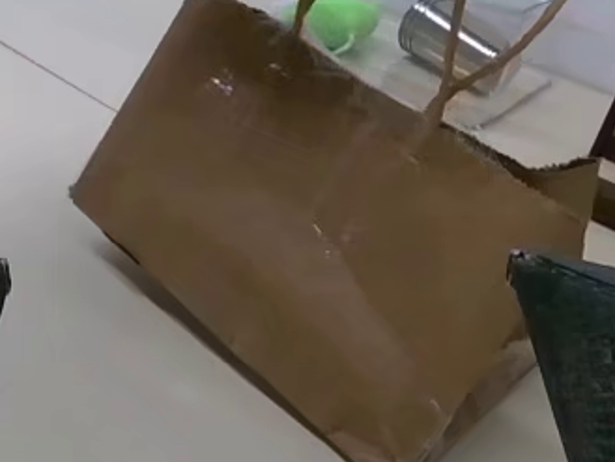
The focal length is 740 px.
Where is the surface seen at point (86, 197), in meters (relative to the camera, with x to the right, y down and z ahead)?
(-0.105, -0.016, 0.339)

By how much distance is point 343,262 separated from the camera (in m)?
0.291

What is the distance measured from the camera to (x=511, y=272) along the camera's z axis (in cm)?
11.1

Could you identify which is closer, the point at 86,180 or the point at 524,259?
the point at 524,259

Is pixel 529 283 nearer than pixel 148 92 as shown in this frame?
Yes

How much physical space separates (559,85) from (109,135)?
0.471 metres

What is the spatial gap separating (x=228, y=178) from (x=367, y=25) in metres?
0.386

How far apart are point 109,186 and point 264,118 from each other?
0.278ft

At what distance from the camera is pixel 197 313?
0.321 m

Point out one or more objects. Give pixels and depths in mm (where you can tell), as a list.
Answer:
- metal can (442, 27)
- bag (326, 232): 293 mm

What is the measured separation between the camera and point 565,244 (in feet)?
0.865

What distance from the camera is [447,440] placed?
30.5 centimetres

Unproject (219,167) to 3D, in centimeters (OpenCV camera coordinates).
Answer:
(-3.8, -2.7, 31.1)

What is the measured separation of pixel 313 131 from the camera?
29.4 centimetres

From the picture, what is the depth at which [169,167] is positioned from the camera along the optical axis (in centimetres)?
32.0

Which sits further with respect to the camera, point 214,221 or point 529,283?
point 214,221

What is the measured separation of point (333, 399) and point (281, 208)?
0.258ft

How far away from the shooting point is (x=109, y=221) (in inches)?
13.18
